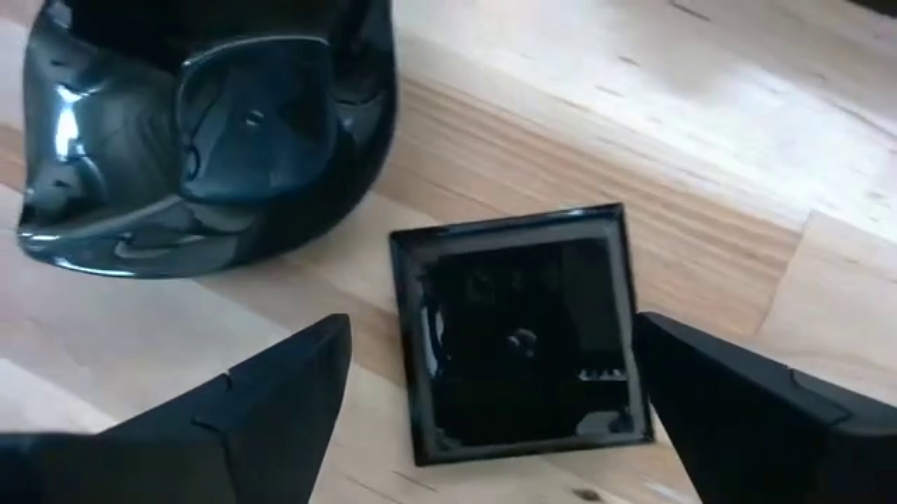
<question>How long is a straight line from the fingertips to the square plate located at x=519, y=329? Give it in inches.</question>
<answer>0.4 inches</answer>
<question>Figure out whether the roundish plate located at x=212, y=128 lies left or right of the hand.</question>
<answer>left</answer>
